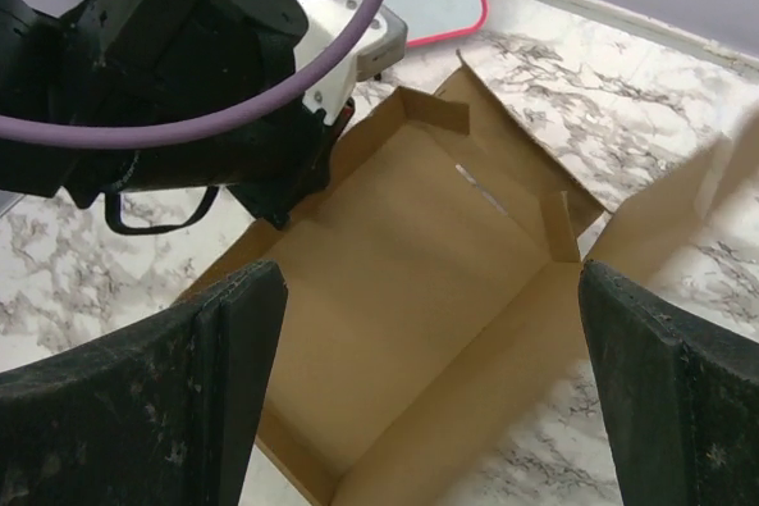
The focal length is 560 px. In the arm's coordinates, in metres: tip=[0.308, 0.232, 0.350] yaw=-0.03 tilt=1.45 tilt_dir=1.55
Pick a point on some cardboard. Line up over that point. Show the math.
Cardboard: pixel (431, 340)
Where the gripper would land: (504, 459)
Offset right in the picture ≈ -0.055 m
Offset up in the picture ≈ 0.091 m
Picture right, in the arm's axes = (cos(yaw), sin(yaw)) = (cos(-0.03), sin(-0.03)) = (1.000, -0.030)
Picture up, in the arm's axes = (-sin(yaw), cos(yaw)) = (0.030, 1.000)
Move = offset right * picture right + offset up * picture up = -0.055 * (1.000, -0.030) + 0.091 * (0.030, 1.000) = (-0.052, 0.093) m
Target = tip + move = (0.308, 0.232) + (-0.052, 0.093) = (0.256, 0.325) m
Distance to move = sqrt((-0.052)^2 + 0.093^2) = 0.107 m
Lined up before the move (within 0.02 m)? 0.107 >= 0.02, so no
